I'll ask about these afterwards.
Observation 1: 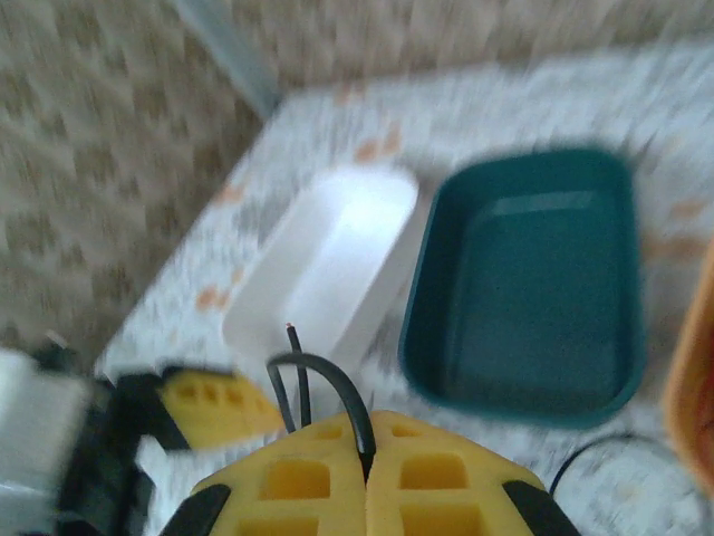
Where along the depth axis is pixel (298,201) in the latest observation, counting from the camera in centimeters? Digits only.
51.2

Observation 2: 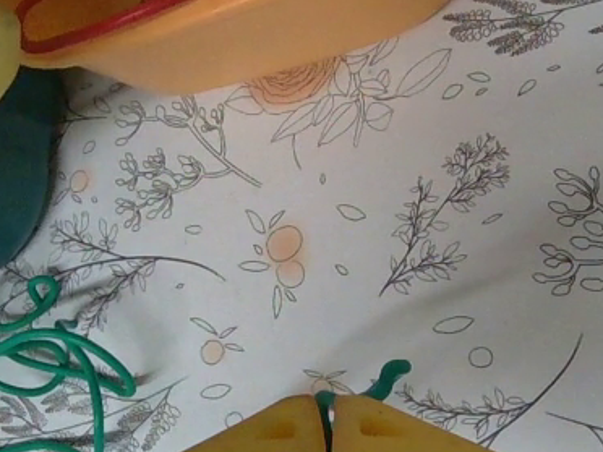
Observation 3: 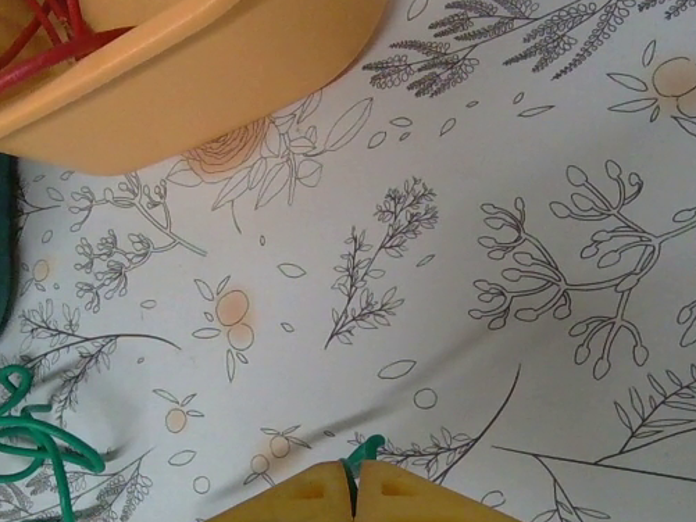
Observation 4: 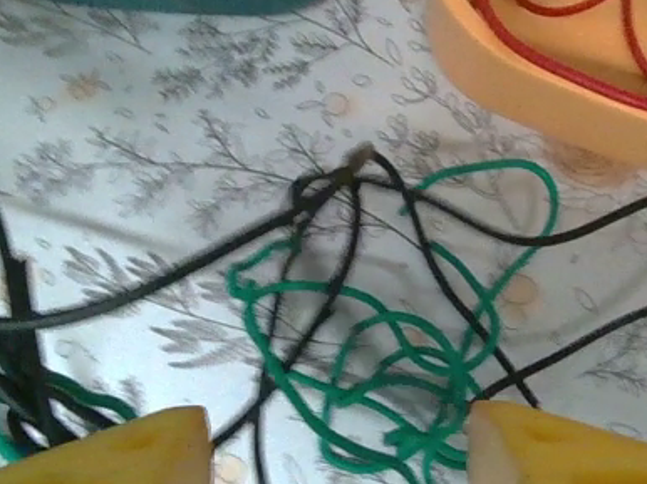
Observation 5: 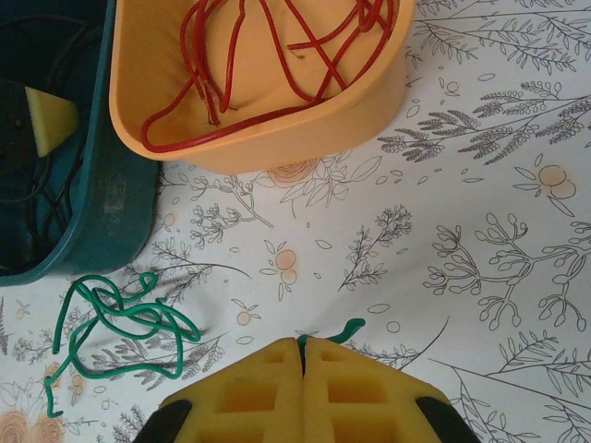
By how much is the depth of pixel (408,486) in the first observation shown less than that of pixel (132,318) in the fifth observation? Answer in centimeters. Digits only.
16.2

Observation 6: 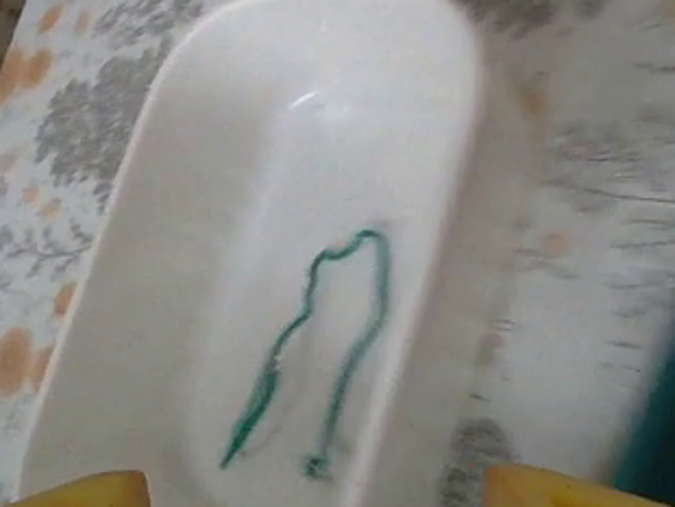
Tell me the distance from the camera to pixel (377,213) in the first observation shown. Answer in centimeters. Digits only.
51.8

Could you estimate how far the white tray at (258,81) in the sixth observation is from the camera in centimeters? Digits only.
36.1

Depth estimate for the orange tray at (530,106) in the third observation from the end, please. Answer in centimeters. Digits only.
21.1

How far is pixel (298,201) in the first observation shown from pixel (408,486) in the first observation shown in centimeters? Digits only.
46.2

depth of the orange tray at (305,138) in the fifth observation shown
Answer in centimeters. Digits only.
17.3

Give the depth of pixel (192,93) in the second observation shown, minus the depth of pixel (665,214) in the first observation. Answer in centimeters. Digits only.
-15.1

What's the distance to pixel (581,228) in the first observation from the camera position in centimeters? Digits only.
39.2

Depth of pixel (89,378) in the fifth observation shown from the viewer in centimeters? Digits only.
24.6

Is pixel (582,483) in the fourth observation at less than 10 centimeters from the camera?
Yes

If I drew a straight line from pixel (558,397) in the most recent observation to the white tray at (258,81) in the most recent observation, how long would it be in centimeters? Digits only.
17.9

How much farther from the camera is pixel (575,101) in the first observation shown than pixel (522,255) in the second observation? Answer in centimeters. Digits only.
31.8

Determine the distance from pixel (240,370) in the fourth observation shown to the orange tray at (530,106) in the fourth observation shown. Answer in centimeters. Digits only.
13.1

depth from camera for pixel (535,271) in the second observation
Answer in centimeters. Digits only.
16.8

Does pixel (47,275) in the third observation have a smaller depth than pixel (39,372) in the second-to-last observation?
Yes

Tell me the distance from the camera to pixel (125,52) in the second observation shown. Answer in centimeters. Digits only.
16.4

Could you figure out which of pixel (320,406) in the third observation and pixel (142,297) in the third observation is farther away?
pixel (142,297) in the third observation

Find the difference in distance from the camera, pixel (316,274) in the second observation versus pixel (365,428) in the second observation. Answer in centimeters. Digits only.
11.3

